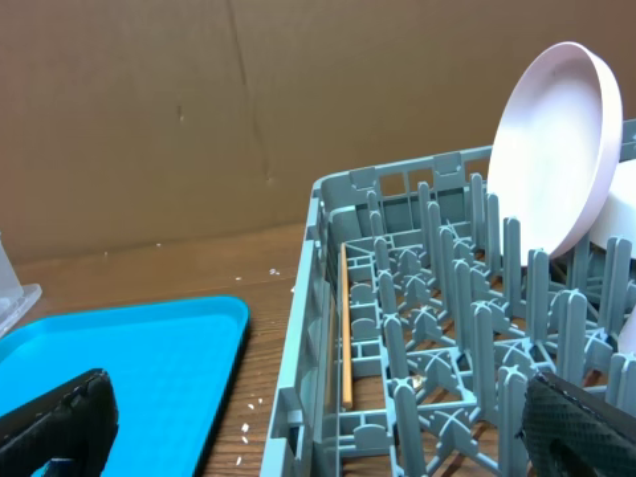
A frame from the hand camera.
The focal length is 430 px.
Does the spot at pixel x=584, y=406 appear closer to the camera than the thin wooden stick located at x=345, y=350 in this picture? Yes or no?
Yes.
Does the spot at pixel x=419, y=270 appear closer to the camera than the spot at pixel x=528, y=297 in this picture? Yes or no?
No.
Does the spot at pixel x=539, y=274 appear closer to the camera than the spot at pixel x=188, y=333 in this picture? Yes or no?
Yes.
